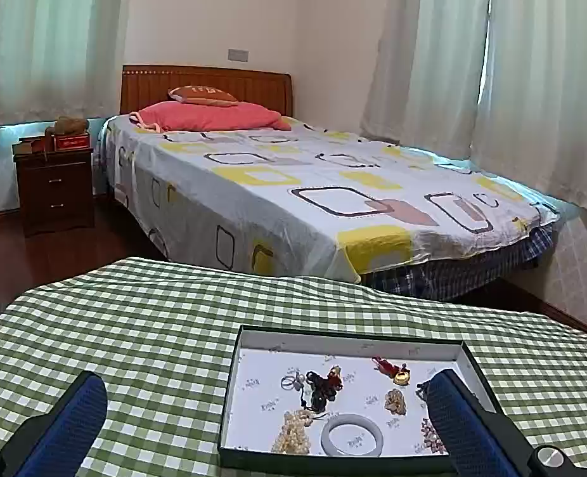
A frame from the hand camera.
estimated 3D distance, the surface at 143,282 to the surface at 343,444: 441 millimeters.
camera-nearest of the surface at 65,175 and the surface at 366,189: The surface at 366,189.
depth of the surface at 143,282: 646 millimeters.
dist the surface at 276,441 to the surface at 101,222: 2139 millimeters.
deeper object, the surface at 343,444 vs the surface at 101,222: The surface at 101,222.
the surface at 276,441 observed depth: 360 millimeters.
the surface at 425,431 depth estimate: 402 millimeters.
